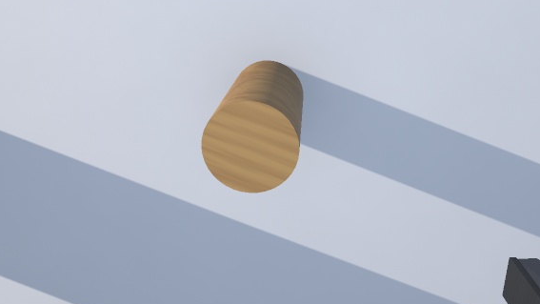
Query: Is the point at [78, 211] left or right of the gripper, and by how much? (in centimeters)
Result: Looks like 10.2 centimeters left.
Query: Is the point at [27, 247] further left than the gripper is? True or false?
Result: True.
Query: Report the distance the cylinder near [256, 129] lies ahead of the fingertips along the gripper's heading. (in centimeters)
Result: 7.5 centimeters from the fingertips.
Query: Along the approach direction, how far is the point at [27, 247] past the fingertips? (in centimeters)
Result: Looks like 14.9 centimeters.
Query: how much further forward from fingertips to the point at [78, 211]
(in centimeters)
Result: 14.8 centimeters along the approach axis.
